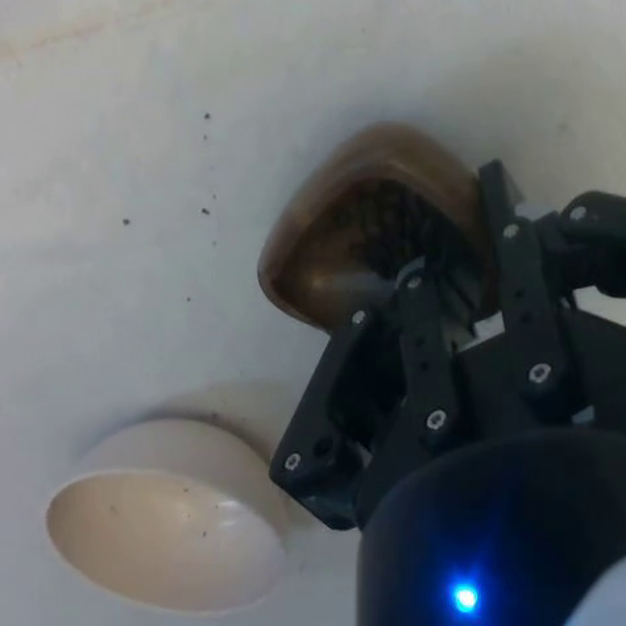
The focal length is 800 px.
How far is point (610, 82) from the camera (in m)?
0.27
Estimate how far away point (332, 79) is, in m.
0.28
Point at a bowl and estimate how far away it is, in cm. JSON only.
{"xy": [164, 526], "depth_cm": 44.8}
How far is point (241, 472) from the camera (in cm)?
37.4
